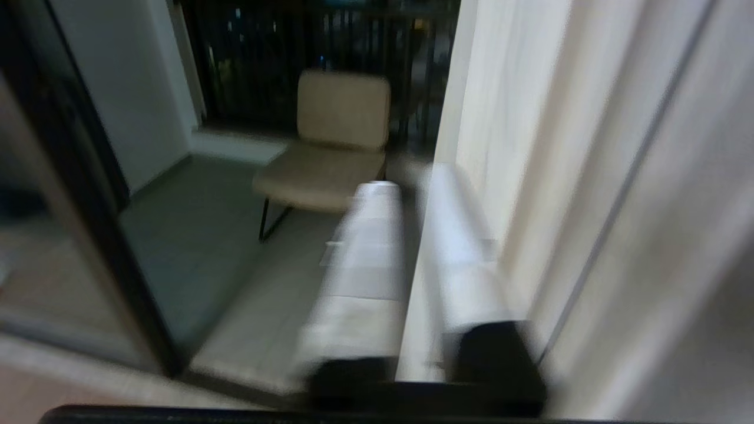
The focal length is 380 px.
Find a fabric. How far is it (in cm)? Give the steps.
Location: (344, 99)
Endpoints: (297, 106), (388, 115)
Size in pixels = √((388 − 297)² + (115 − 106)²) = 91 px
Actual size ≈ 52.1 cm
Depth = focal length × actual size ÷ size in pixels = 380 × 52.1 ÷ 91 = 217.6 cm
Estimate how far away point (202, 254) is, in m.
2.011
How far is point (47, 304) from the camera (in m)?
1.255
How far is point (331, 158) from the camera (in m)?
2.173
